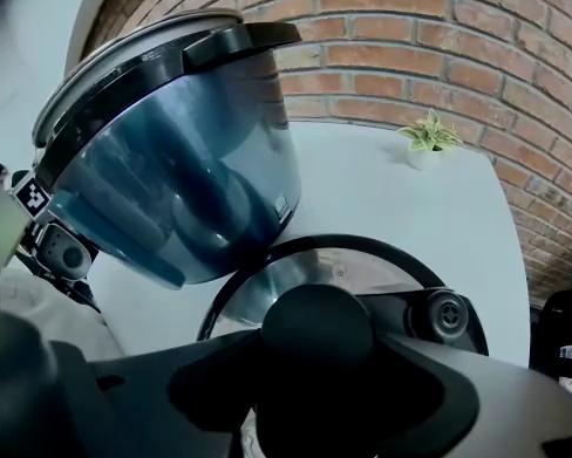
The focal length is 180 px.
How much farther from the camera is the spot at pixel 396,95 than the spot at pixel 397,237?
About 3.9 inches
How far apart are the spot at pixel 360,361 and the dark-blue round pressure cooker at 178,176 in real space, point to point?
About 5.7 inches
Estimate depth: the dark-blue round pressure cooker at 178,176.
About 4.0 inches
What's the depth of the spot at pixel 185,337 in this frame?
About 6.0 inches
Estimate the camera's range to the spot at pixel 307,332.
About 3.4 inches
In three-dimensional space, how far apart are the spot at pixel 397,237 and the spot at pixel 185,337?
About 9.9 inches
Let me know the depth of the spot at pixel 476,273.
About 4.8 inches
